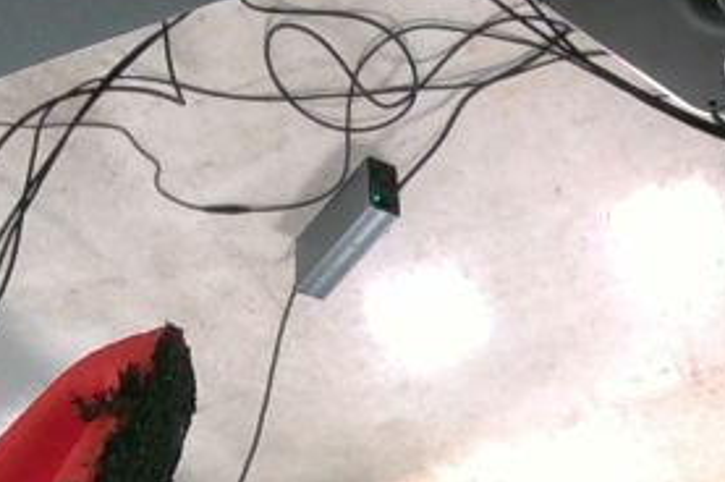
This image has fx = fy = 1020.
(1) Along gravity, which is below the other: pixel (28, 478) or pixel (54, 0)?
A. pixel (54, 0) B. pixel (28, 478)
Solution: A.
